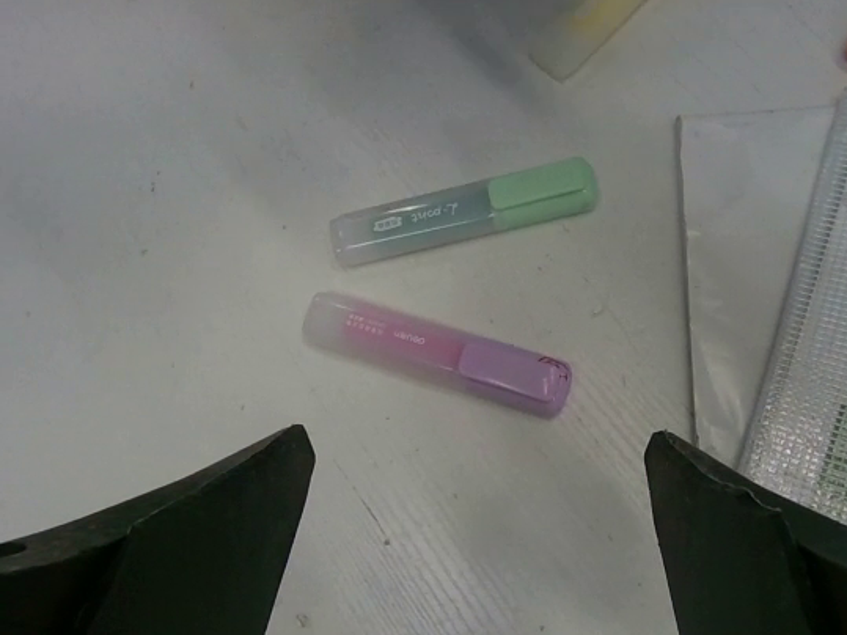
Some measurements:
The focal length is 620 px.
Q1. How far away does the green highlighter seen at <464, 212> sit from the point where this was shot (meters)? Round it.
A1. 0.27 m

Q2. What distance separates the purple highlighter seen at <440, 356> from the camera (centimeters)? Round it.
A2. 26 cm

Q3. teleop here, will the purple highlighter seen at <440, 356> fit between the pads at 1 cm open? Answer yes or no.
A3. no

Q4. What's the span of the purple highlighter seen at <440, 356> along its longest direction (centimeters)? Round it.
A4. 12 cm

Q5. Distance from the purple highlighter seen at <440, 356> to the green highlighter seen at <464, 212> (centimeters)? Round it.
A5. 6 cm

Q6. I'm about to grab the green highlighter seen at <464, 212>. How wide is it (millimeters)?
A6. 24 mm

